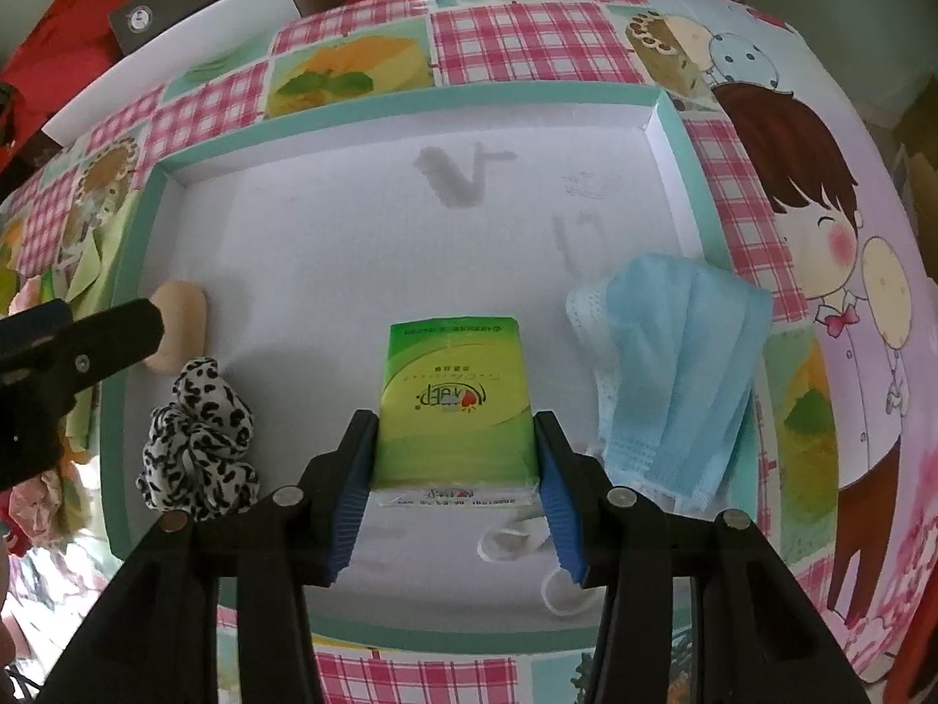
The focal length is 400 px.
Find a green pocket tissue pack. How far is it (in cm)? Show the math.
Pixel: (455, 436)
Opposite edges: (379, 411), (530, 411)
Span in the image = 530 − 379 = 151 px
Real span ≈ 4.3 cm
Depth = focal length × real span ÷ span in the image = 400 × 4.3 ÷ 151 = 11.4 cm
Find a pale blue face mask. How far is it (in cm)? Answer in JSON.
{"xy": [673, 336], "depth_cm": 11.4}
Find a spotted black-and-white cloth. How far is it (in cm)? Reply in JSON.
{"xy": [193, 469], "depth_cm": 12.9}
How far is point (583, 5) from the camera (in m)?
0.214
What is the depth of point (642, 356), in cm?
11.8
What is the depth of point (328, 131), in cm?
18.6
